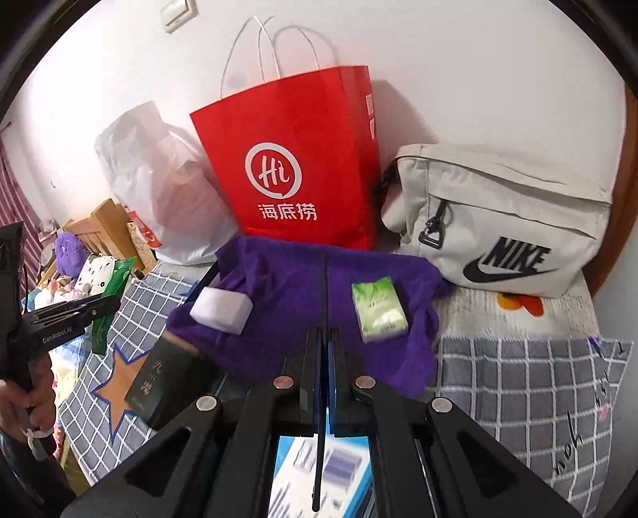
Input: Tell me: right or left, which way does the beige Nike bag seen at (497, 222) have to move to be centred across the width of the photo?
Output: Left.
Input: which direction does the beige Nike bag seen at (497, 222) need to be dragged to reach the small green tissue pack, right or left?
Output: Left.
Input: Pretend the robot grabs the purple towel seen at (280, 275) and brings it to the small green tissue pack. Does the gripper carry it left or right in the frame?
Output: Right.
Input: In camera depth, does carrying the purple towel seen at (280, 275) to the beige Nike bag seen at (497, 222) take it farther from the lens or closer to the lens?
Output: Closer.
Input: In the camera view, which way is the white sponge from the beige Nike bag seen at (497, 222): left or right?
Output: Left.
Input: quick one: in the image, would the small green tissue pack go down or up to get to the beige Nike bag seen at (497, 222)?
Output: Up.
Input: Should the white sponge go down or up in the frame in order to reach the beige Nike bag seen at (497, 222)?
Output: Up.
